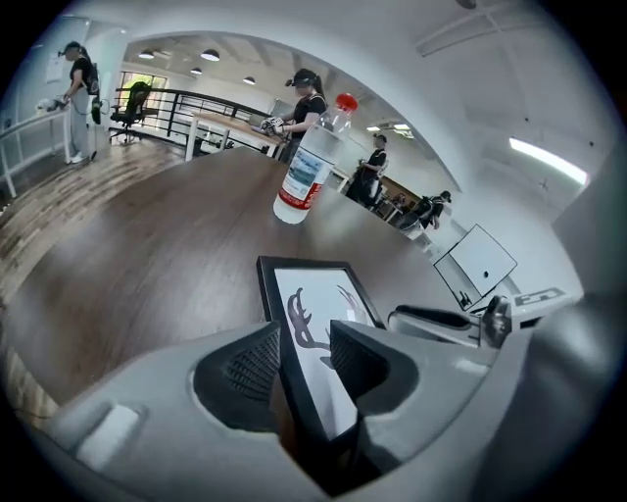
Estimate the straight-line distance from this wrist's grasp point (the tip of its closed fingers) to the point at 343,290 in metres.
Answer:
0.093

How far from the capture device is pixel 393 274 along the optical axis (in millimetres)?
333

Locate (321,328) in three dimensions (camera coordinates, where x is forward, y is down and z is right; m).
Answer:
(0.139, 0.081, 0.012)

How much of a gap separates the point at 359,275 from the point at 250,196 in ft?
0.829

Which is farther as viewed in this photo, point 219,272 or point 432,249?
point 432,249

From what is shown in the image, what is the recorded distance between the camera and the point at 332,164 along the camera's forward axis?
0.206 meters

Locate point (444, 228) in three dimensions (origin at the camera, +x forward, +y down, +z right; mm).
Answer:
(2638, -452, 3006)

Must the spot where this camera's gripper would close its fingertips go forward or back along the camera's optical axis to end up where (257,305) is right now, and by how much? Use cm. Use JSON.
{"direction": "forward", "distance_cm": 2.5}

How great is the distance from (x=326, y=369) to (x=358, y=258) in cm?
22.4

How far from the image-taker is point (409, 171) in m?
3.525

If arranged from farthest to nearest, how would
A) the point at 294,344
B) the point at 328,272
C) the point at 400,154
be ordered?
the point at 400,154 → the point at 328,272 → the point at 294,344

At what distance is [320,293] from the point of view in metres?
0.172

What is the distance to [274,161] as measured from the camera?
21.38 inches

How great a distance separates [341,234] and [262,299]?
9.72 inches

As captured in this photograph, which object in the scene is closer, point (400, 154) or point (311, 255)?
point (311, 255)

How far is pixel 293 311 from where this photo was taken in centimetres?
13.8

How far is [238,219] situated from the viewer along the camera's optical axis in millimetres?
207

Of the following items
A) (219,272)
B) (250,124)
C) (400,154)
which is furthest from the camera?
(400,154)

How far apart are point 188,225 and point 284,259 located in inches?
5.08

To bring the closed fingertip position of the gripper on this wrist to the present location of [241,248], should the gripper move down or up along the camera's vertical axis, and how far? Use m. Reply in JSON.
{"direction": "up", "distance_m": 0.054}

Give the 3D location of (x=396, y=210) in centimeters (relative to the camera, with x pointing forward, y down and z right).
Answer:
(365.7, -106.4, 236.0)

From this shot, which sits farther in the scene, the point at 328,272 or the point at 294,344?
the point at 328,272

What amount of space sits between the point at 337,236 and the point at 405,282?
0.214 meters

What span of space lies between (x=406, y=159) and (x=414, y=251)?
184.05 inches

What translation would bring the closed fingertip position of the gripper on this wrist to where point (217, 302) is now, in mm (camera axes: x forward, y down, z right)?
(7, -5, -91)

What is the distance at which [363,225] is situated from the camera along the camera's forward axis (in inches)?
18.75

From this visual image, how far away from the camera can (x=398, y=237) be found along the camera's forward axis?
0.642 meters
